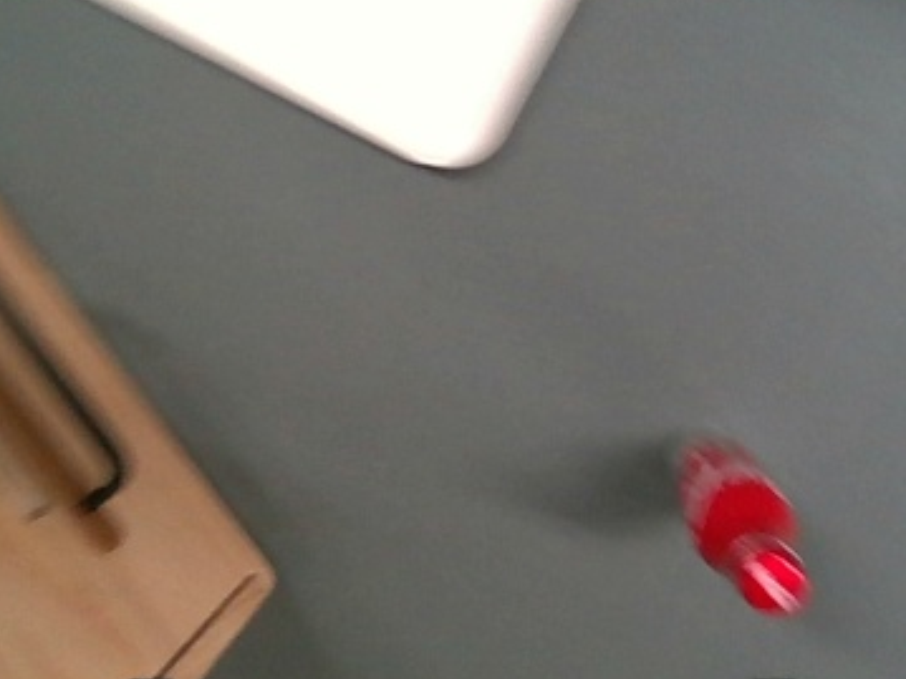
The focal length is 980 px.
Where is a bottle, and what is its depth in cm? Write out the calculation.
Location: (740, 516)
Endpoints: (705, 558), (781, 495)
Apparent span = √((781 − 705)² + (558 − 495)²) = 99 px
Actual span ≈ 5.2 cm
Distance = focal length × actual span / apparent span = 980 × 5.2 / 99 = 51.5 cm
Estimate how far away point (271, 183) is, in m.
0.578
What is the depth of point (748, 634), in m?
0.611
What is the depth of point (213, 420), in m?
0.604
